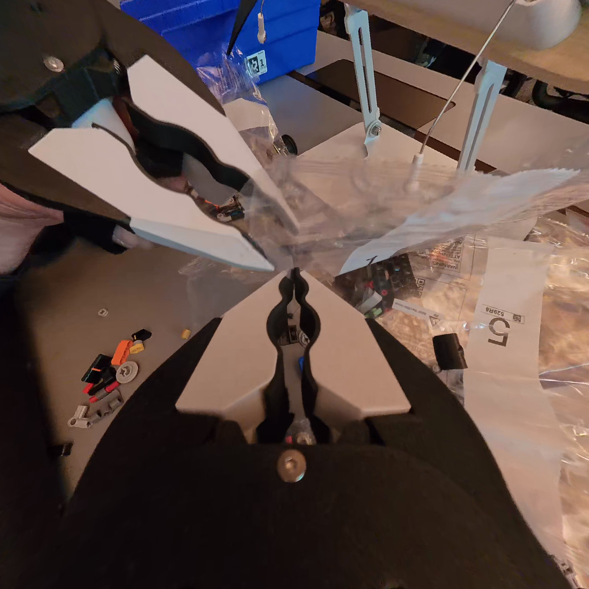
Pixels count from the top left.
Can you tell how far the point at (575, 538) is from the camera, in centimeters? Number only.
11.0
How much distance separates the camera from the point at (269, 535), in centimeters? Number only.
4.1
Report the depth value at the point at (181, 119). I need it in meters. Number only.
0.113
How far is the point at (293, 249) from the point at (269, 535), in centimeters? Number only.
10.8
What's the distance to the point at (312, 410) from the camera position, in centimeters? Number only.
7.7
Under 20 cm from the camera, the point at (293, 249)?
Yep.
